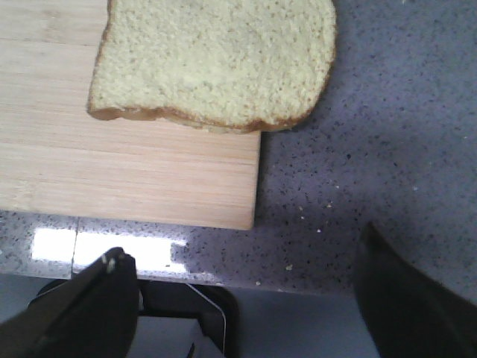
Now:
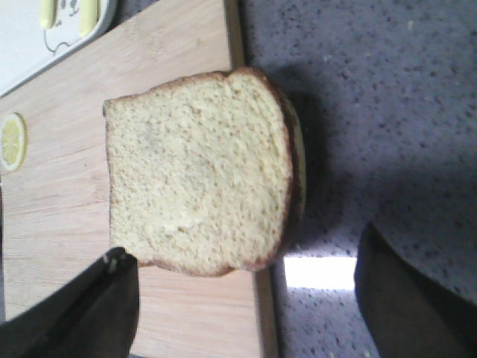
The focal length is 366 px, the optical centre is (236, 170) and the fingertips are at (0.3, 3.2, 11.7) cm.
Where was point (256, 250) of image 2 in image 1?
[290, 111]
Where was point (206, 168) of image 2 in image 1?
[253, 36]
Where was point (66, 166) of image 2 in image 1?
out of view
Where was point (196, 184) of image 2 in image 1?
[238, 47]
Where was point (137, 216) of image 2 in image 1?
[146, 61]
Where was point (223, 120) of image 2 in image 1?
[280, 2]
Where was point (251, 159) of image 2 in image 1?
[301, 40]
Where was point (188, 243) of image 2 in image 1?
[217, 97]
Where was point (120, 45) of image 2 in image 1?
out of view
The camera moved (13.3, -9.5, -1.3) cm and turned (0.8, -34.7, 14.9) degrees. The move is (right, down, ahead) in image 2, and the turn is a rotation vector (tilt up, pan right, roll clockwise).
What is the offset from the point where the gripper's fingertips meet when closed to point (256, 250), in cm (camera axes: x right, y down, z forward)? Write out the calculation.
Same point in image 1: (290, 111)
Lens distortion: small
Without the rotation = (290, 111) rotated by (-0.8, 34.7, -14.9) degrees = (548, 46)
Shift in x = 548 - 256 = 292 px
Pixels from centre = 548 - 236 = 312 px
Depth = (focal length · move right - pixels from centre · move ahead) / shift = (366 · 13.3 - 312 · (-1.3)) / 292 = (4867.8 - (-405.6)) / 292 = 5273.4 / 292 = 18.1 cm
Right of the camera = (x - centre x) · depth / focal length = (256 - 236) · 18.1 / 366 = 1.0 cm
Down from the camera = (y - centre y) · depth / focal length = (250 - 170) · 18.1 / 366 = 4.0 cm
From the fingertips = (right, down, depth) - fingertips = (1.0, 4.0, 18.1) - (0.3, 3.2, 11.7) = (0.7, 0.8, 6.4) cm
Between the fingers? no
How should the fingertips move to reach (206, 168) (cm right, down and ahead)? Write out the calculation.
Same point in image 1: (253, 36)
Lens distortion: small
Without the rotation = (253, 36) rotated by (-0.8, 34.7, -14.9) degrees = (463, -19)
Shift in x = 463 - 206 = 257 px
Pixels from centre = 463 - 236 = 227 px
Depth = (focal length · move right - pixels from centre · move ahead) / shift = (366 · 13.3 - 227 · (-1.3)) / 257 = (4867.8 - (-295.1)) / 257 = 5162.9 / 257 = 20.1 cm
Right of the camera = (x - centre x) · depth / focal length = (206 - 236) · 20.1 / 366 = -1.6 cm
Down from the camera = (y - centre y) · depth / focal length = (168 - 170) · 20.1 / 366 = -0.1 cm
From the fingertips = (right, down, depth) - fingertips = (-1.6, -0.1, 20.1) - (0.3, 3.2, 11.7) = (-1.9, -3.3, 8.4) cm
Between the fingers? no
